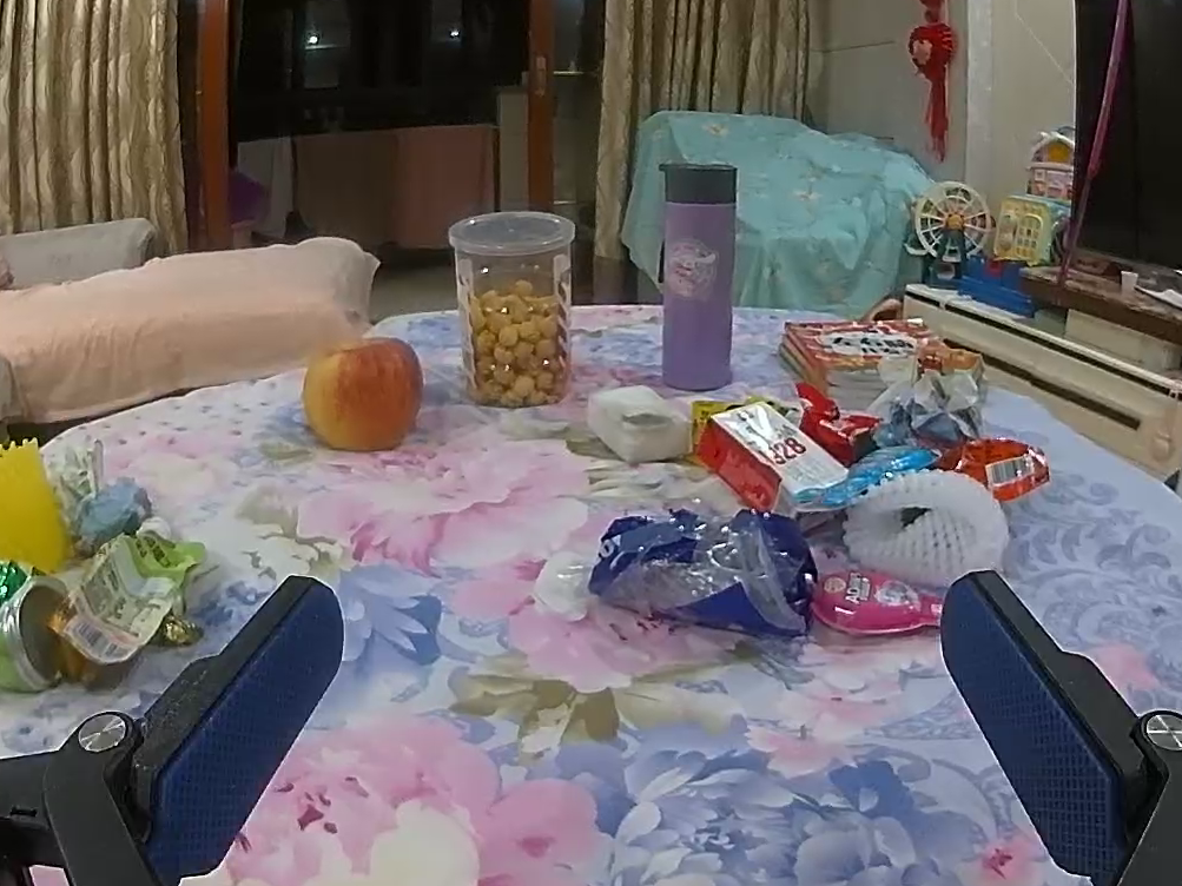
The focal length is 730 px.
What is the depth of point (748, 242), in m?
2.103
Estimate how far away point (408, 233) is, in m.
3.756
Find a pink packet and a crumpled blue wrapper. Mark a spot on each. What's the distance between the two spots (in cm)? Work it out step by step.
Pink packet: pixel (872, 605), depth ~ 31.6 cm
Crumpled blue wrapper: pixel (708, 569), depth ~ 31.1 cm
Offset in the image plane ~ 8.2 cm
Depth offset = 31.6 - 31.1 = 0.5 cm
Total distance = sqrt(offset in the image plane**2 + depth offset**2) = sqrt(8.2**2 + 0.5**2) = 8.2 cm
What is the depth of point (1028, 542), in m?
0.377
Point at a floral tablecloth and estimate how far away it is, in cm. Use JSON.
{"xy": [625, 833], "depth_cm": 21.1}
